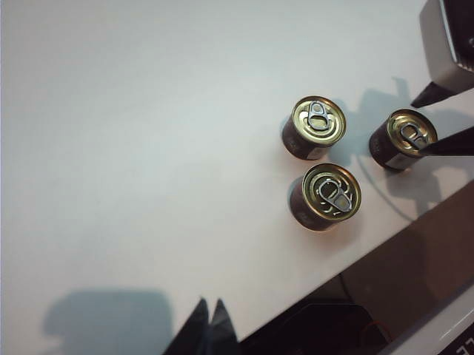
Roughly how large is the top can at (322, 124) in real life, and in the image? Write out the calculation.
Actual size ≈ 5.3 cm
Edges: (299, 101), (338, 140)
Size in the image = √((338 - 299)² + (140 - 101)²) = 55 px
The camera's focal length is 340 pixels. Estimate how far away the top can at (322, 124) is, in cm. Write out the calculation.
Distance = focal length · actual size / size in the image = 340 · 5.3 / 55 = 32.8 cm
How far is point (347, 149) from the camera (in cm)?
35.8
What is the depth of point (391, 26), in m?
0.449
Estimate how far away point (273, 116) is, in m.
0.356
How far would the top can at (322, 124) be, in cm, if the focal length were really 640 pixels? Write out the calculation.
Distance = focal length · actual size / size in the image = 640 · 5.3 / 55 = 61.7 cm
